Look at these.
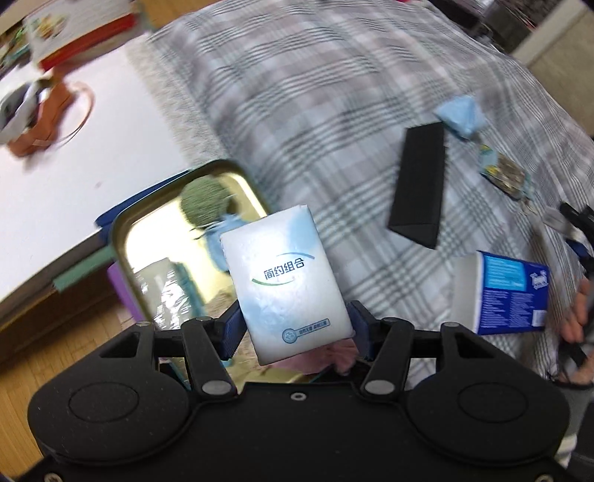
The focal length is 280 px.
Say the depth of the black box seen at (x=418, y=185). Looks like 11.6 inches.
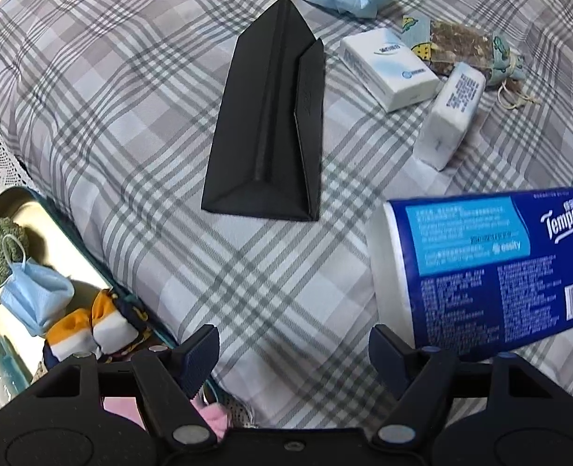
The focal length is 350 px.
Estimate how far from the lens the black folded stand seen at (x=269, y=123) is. 7.3 inches, roughly.
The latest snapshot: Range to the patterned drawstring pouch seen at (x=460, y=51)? Estimated at 10.1 inches.
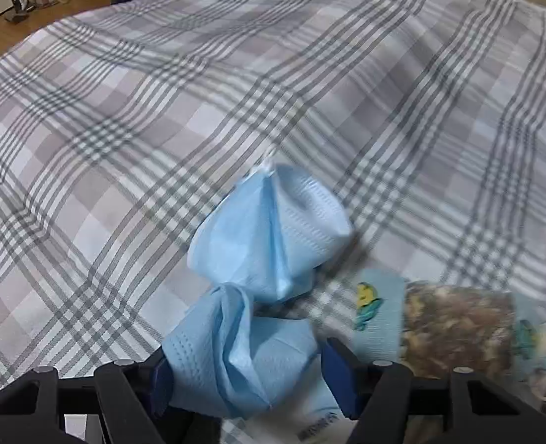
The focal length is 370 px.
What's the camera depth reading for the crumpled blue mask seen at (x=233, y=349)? Around 5.0 inches.
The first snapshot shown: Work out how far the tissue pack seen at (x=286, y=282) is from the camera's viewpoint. Looks like 4.7 inches.
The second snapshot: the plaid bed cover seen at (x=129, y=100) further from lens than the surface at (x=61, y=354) yes
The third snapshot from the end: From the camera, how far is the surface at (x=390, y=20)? 16.3 inches from the camera.
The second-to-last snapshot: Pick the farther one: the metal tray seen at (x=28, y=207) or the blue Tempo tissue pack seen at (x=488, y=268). The farther one is the metal tray.
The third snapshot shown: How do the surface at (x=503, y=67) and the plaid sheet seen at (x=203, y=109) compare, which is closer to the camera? The plaid sheet seen at (x=203, y=109) is nearer the lens.
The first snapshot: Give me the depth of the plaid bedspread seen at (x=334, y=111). The camera is 13.1 inches from the plaid bedspread seen at (x=334, y=111).
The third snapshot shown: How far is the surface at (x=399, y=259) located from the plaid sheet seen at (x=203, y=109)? Around 6.9 inches.
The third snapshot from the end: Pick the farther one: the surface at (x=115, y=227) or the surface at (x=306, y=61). The surface at (x=306, y=61), I'd say.
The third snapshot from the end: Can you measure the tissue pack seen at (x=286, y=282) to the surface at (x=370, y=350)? Around 1.8 inches.
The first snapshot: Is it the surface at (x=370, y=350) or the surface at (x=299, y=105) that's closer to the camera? It looks like the surface at (x=370, y=350) is nearer.
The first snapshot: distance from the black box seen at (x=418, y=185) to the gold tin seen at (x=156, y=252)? Close to 12.9 inches.
